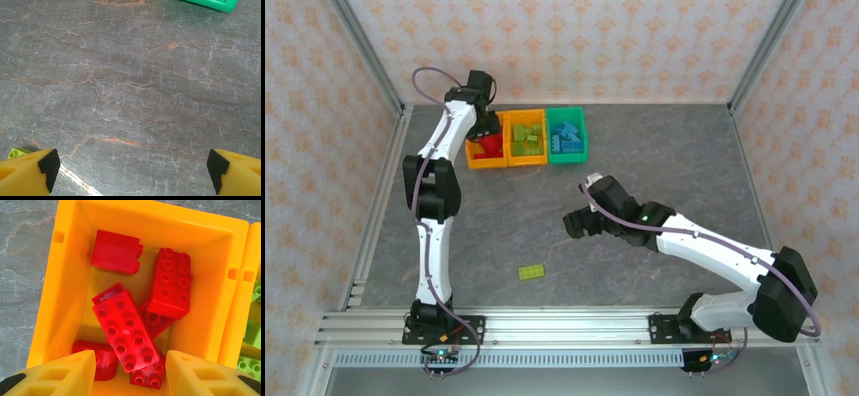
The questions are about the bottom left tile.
Euclidean distance, fingertips → the red bricks located at (126, 330) (cm)?
The distance from the fingertips to the red bricks located at (126, 330) is 3.9 cm.
